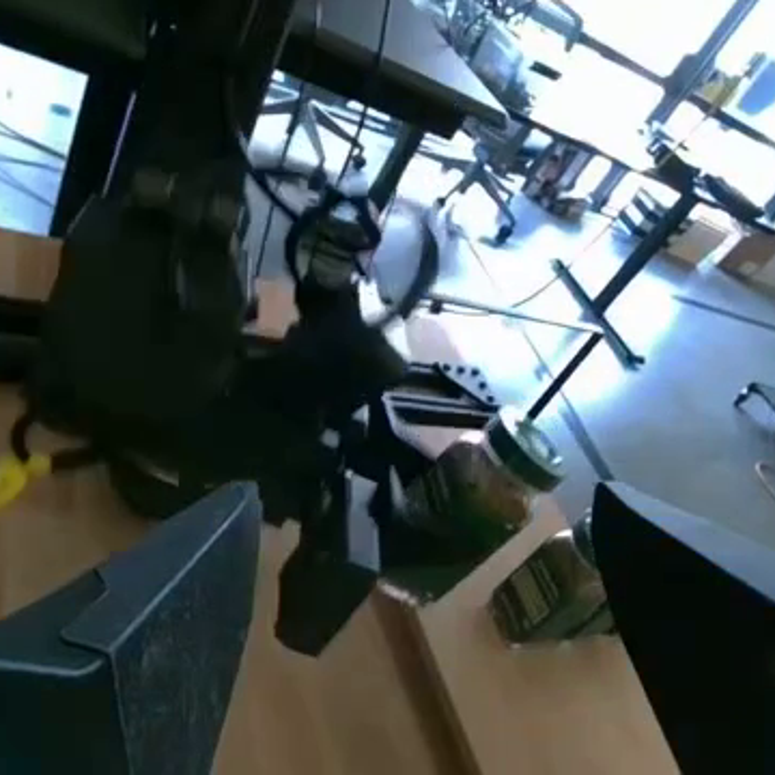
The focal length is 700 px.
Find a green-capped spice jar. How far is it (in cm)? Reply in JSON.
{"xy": [550, 603], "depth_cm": 44.6}
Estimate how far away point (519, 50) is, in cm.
200.3
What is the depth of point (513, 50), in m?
2.000
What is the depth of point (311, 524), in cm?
27.1
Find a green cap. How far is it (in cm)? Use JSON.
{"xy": [530, 455], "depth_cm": 31.6}
